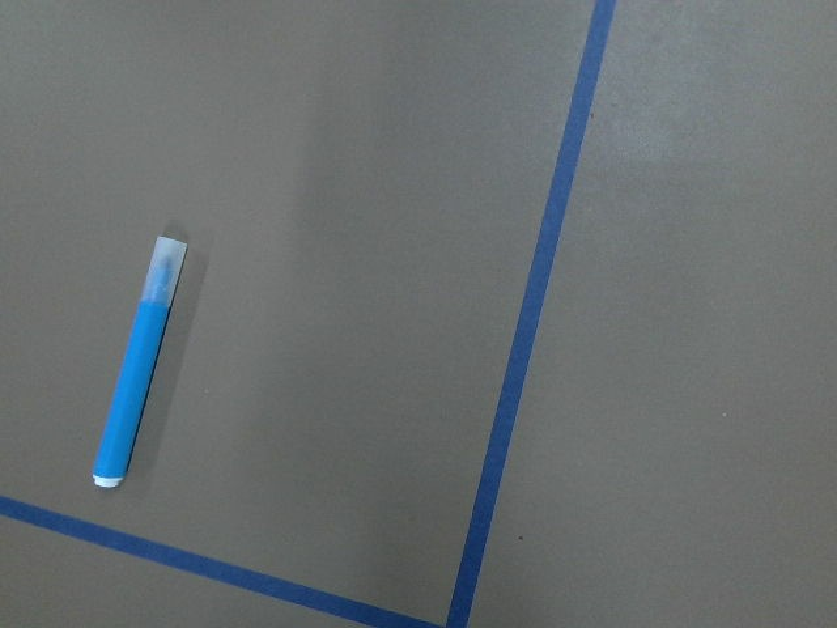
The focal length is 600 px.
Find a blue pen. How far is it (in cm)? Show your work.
Position in the image: (170, 251)
Opposite edges: (104, 488), (173, 239)
Span in pixels = √((173 - 104)² + (488 - 239)²) = 258 px
Actual span ≈ 13.3 cm
Depth = focal length × actual span / span in pixels = 600 × 13.3 / 258 = 30.9 cm
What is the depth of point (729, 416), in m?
0.291
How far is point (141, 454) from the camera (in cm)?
32.1
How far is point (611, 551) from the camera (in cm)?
29.2
